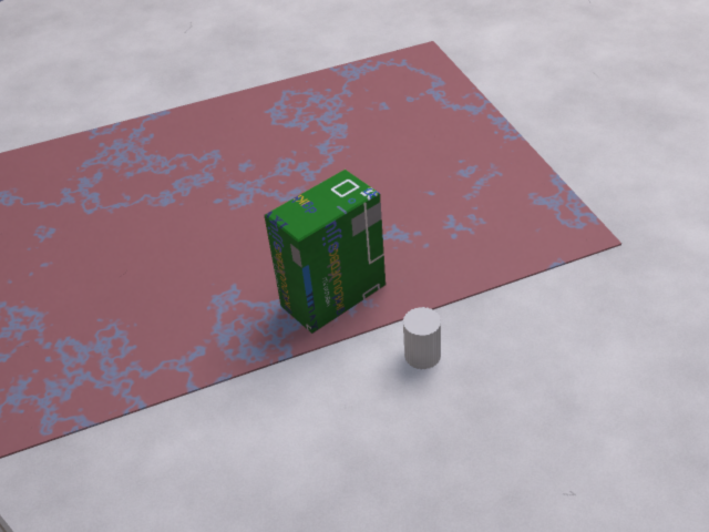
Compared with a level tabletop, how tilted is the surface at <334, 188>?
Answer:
0°.
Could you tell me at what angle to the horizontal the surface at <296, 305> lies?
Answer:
90°.
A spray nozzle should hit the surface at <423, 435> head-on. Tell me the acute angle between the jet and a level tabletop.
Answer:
90°.
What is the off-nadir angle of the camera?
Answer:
46°.
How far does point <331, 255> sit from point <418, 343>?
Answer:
6.1 cm.
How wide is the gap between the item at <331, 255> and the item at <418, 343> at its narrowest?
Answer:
4.0 cm.
